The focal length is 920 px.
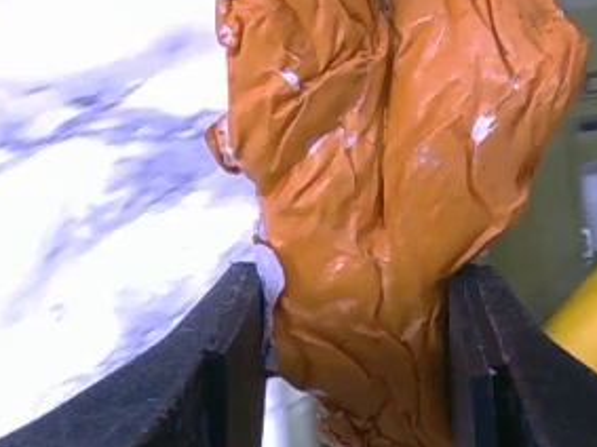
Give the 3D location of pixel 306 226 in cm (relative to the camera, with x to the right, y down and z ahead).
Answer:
(0.2, 0.0, 13.1)

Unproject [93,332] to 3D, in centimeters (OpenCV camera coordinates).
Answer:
(-8.5, 4.5, 40.4)

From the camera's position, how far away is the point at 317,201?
129 mm

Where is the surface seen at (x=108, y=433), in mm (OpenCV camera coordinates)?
(-16, 18, 84)

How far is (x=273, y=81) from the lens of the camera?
126mm

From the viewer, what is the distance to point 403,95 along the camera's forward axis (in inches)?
4.96

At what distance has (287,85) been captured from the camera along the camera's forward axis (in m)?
0.125

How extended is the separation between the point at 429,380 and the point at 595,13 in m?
0.232

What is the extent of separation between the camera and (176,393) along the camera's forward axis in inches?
3.64

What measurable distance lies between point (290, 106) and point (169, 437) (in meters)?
0.055

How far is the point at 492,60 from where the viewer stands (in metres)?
0.121

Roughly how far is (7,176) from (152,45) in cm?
8.9

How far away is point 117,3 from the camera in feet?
1.367

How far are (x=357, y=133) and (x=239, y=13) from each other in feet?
0.076

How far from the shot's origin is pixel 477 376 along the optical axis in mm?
102

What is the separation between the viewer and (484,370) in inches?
3.95

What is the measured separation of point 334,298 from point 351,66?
33 mm
